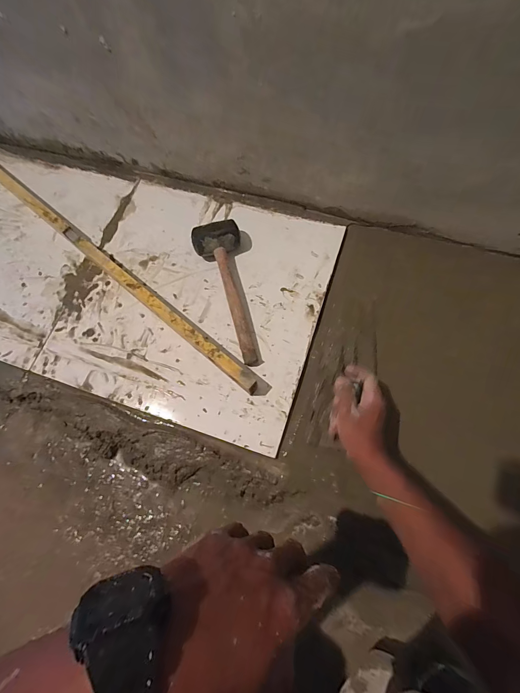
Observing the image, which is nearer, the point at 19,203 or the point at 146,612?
the point at 146,612

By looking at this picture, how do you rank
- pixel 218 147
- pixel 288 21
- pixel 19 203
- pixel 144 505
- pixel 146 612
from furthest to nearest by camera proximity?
pixel 19 203 → pixel 218 147 → pixel 144 505 → pixel 288 21 → pixel 146 612

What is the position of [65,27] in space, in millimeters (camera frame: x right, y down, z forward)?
(-303, -497, 497)

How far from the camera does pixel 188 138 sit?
0.627m

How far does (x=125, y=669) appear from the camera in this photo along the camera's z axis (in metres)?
0.146

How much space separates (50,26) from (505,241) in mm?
866

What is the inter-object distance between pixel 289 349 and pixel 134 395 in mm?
299

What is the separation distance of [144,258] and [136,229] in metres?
0.085

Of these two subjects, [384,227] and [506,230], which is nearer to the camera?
[506,230]

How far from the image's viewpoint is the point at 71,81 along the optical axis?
0.594m

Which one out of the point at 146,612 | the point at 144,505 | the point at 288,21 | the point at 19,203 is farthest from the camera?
the point at 19,203

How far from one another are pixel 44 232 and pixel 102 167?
21.9 centimetres

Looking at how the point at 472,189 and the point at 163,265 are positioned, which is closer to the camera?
the point at 472,189

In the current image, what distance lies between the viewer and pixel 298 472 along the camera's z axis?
1.768ft

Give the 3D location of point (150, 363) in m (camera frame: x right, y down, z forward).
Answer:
(-0.207, 0.031, 0.605)

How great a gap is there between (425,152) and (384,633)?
2.464ft

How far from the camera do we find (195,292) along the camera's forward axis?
0.649 m

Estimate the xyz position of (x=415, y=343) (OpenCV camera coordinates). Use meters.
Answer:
(0.302, -0.006, 0.618)

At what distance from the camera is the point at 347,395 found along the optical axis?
1.563 ft

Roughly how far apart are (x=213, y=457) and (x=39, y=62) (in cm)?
78.4

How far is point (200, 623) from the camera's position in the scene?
0.174m

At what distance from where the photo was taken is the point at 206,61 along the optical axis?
0.475m

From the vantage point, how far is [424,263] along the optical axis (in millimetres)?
647
